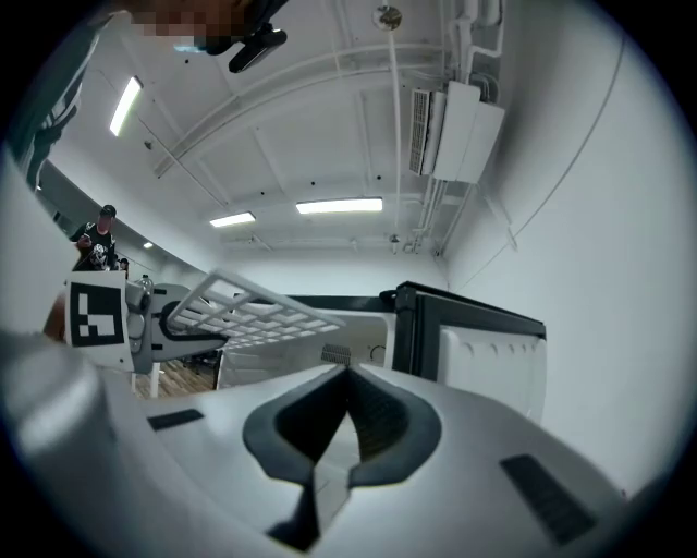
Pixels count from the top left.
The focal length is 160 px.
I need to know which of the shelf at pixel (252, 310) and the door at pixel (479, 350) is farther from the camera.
the door
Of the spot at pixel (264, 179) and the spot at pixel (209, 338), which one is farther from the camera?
the spot at pixel (264, 179)
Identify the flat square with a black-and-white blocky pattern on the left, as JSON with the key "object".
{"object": "fiducial marker"}
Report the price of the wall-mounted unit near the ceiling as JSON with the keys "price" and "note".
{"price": null, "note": "The price can't be told from the photo."}
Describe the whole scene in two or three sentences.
A wide-angle view past a grey gripper with dark fingertips shows a white room with bright ceiling lights and exposed pipes. On the left, another gripper holds a white grid rack in front of what looks like an open fridge with a black-edged door. A person in a dark cap and shirt stands in the background on the left.
